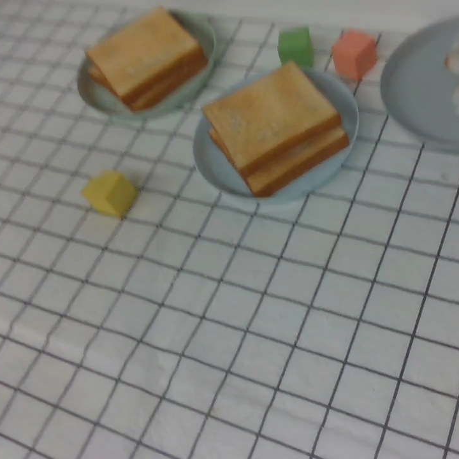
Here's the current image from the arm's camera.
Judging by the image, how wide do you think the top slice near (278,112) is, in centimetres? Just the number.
11.5
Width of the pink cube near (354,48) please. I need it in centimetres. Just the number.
5.2
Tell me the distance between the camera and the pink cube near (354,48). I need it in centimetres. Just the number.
65.0
